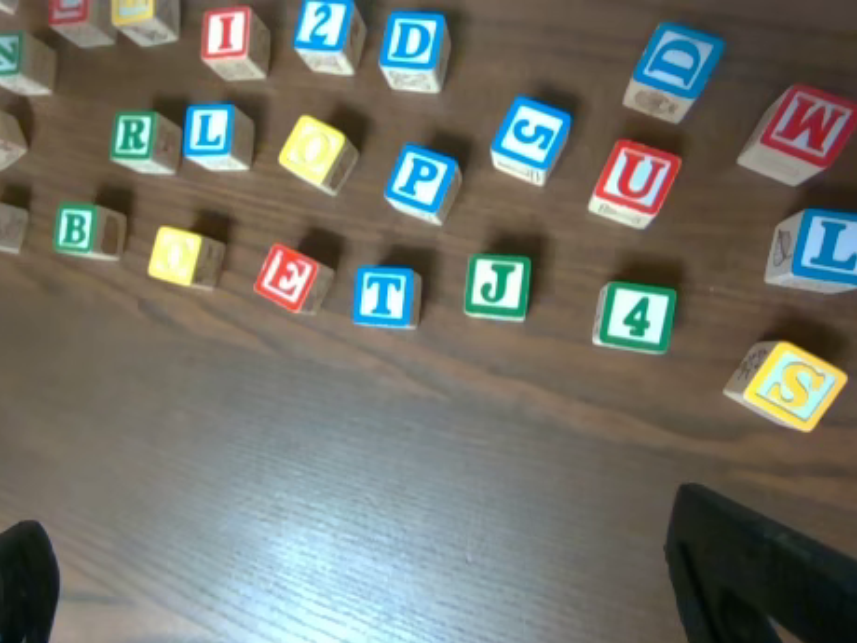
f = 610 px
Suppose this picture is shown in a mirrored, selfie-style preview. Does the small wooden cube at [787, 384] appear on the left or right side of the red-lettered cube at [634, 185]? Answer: Left
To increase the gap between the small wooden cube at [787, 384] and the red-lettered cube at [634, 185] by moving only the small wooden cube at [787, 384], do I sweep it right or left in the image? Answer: Right
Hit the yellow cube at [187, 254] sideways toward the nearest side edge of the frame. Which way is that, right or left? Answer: Left
